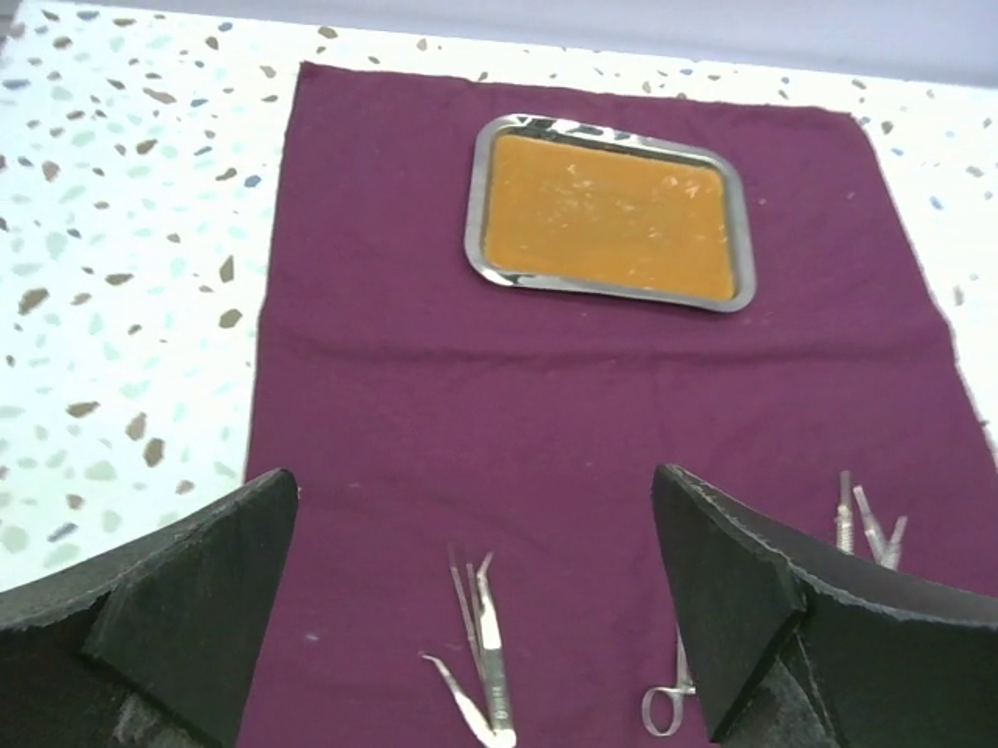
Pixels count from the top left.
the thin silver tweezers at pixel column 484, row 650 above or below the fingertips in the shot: below
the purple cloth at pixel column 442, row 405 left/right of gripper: left
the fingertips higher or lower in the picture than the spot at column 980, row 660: higher
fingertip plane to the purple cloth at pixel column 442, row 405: 8.2 inches
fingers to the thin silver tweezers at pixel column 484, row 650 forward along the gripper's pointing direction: 1.9 inches
